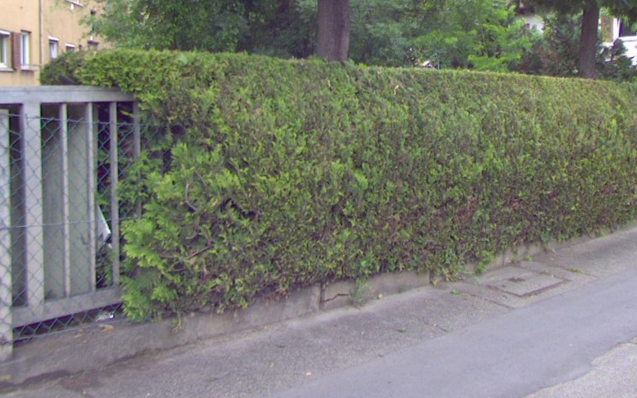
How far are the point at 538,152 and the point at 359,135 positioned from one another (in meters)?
2.28

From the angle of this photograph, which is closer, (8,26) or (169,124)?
(169,124)

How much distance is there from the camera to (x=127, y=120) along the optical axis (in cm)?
345

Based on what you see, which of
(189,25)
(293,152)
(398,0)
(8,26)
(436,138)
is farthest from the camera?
(8,26)

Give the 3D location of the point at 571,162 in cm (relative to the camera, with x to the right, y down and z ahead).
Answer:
(236, -34, 660)

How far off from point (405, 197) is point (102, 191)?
7.10 ft

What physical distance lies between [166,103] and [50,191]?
2.37 feet

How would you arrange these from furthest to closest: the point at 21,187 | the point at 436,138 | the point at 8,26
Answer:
the point at 8,26, the point at 436,138, the point at 21,187

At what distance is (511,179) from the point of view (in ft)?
19.3

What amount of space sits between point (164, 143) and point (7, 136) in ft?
2.89

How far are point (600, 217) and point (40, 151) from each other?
5943 mm

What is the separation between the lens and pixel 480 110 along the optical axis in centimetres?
550

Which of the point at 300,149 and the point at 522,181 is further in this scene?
the point at 522,181

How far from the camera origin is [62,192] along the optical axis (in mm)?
3476

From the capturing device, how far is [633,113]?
7415 mm

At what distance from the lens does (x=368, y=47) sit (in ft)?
41.5

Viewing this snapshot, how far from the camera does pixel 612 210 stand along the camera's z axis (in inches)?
297

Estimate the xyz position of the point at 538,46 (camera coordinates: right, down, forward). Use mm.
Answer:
(4155, -2775, 13020)

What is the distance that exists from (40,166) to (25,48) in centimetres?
2279

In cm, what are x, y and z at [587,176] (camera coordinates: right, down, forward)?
(259, -22, 684)

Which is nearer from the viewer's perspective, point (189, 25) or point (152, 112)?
point (152, 112)

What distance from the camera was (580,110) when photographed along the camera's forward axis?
260 inches

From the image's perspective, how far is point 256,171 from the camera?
12.8 ft
